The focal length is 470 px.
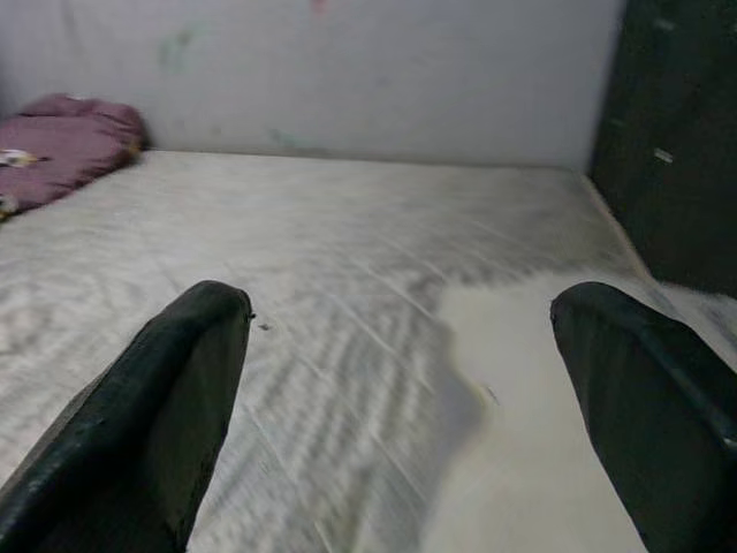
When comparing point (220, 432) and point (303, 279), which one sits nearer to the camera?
point (220, 432)

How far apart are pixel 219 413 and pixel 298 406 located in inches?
18.02

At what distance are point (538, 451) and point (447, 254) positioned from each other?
0.55m

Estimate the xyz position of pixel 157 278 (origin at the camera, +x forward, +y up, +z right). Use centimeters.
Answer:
(76.9, -1.0, -34.6)

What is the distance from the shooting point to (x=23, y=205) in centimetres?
102.4

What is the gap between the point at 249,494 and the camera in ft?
1.41

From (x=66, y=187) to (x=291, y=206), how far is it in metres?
0.57

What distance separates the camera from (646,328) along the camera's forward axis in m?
0.08

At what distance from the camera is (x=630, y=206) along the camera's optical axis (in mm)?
844

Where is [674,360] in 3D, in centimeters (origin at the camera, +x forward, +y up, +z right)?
(6.8, -1.3, 4.4)

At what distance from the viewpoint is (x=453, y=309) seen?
1.689 ft

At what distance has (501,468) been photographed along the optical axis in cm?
29.1

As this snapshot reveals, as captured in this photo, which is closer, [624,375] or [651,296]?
[624,375]

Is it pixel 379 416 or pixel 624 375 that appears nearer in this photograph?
pixel 624 375

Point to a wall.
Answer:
(344, 69)

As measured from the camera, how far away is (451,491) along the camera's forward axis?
0.984 feet

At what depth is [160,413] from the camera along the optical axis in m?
0.06
